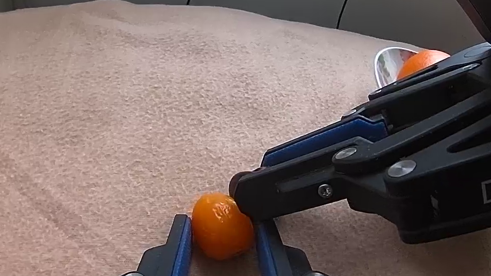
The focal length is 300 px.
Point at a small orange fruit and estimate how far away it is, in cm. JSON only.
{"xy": [223, 225], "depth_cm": 11.0}
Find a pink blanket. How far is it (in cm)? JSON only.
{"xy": [85, 114], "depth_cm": 14.8}
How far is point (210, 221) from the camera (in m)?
0.111
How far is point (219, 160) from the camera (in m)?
0.148
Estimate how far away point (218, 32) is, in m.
0.221
